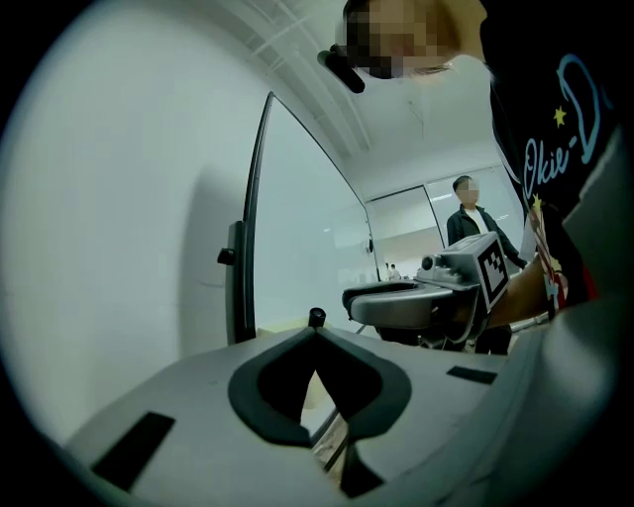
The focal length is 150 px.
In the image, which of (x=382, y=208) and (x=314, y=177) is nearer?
(x=314, y=177)

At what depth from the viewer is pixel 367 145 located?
215.0 centimetres

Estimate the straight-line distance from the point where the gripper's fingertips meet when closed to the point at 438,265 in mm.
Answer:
147

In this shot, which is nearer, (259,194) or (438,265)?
(438,265)

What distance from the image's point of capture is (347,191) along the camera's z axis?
0.855 meters

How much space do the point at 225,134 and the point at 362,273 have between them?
944mm

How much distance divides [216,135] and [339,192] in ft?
2.017

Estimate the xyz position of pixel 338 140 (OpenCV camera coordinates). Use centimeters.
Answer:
(33.4, -188.7, 212.1)

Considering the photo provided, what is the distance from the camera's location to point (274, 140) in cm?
34.0

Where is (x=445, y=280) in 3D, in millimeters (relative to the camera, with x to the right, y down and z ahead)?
(136, 29, 130)

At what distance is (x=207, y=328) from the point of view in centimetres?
35.6

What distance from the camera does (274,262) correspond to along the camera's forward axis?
0.276 m

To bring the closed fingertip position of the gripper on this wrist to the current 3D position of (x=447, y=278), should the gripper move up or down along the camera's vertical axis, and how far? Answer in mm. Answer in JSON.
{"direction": "up", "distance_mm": 27}

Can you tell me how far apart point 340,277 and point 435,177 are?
226.0 centimetres

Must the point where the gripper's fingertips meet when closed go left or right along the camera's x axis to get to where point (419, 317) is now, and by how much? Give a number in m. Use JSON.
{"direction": "right", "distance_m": 0.078}

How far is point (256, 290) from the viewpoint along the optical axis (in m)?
0.225

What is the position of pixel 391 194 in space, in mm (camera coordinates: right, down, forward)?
(1094, -880, 2009)

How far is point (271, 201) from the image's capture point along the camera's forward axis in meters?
0.299

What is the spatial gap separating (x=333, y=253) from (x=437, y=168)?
236.1 cm

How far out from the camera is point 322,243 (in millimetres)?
462

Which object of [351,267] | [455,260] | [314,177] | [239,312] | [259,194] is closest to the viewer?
[455,260]

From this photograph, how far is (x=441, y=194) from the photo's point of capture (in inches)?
63.17

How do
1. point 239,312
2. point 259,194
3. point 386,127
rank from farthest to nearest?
point 386,127 → point 259,194 → point 239,312

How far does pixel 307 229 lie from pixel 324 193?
227mm

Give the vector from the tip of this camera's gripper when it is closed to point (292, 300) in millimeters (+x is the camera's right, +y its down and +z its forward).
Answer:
(-60, 44, 187)

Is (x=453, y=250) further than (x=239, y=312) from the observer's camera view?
No

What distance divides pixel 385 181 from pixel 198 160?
7.726 feet
